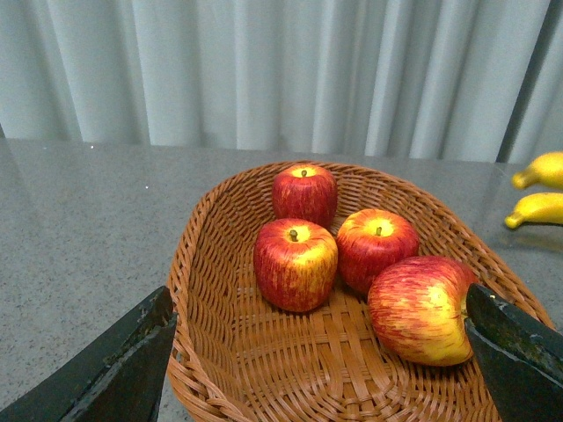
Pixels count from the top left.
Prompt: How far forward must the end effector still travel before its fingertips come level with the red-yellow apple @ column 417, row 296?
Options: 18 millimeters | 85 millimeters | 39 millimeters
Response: 85 millimeters

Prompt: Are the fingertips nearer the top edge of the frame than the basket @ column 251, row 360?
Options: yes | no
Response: yes

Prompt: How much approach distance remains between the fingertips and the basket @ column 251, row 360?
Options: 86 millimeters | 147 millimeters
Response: 86 millimeters

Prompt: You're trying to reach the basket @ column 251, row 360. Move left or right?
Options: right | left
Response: left

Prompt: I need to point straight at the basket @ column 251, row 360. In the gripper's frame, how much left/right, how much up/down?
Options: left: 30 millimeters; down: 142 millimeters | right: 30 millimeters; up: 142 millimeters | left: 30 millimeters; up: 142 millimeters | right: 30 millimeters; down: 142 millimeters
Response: left: 30 millimeters; down: 142 millimeters

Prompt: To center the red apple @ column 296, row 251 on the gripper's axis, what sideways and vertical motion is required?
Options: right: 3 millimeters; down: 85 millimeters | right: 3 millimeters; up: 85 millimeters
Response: right: 3 millimeters; down: 85 millimeters

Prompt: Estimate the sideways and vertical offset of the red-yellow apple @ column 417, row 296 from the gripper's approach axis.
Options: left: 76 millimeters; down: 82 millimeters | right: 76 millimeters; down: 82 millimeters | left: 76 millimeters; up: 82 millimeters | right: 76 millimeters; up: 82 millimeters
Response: right: 76 millimeters; down: 82 millimeters

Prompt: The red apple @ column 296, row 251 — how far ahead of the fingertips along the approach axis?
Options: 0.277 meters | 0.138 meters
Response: 0.138 meters

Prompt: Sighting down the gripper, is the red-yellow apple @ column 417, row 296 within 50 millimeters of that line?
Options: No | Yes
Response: No

